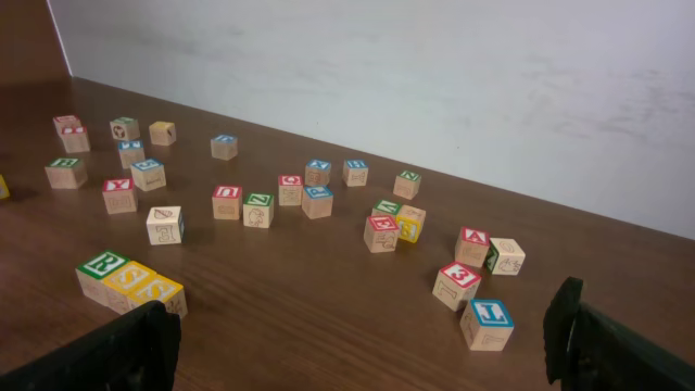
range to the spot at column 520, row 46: 19.6 inches
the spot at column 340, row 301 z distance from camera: 13.1 inches
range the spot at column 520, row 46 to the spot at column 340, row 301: 17.1 inches
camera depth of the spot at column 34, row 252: 13.5 inches
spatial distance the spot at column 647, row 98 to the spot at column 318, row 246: 18.8 inches
